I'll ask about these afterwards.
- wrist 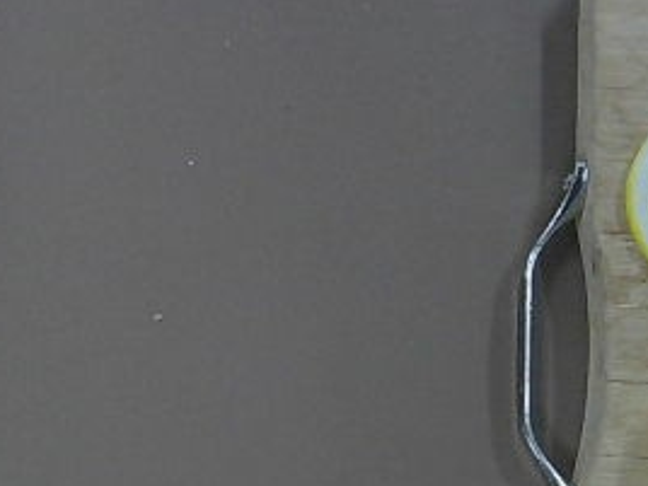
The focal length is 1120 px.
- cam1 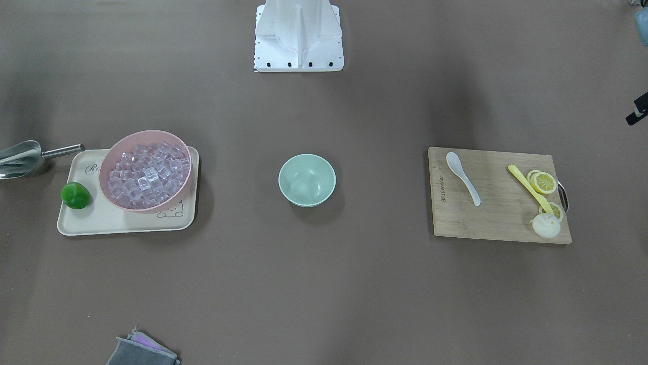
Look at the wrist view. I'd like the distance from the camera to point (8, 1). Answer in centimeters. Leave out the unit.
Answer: 34.0
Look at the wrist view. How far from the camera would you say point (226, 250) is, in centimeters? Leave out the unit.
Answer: 33.5
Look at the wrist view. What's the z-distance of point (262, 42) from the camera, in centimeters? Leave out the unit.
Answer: 34.8
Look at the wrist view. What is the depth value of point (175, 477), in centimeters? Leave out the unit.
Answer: 32.1
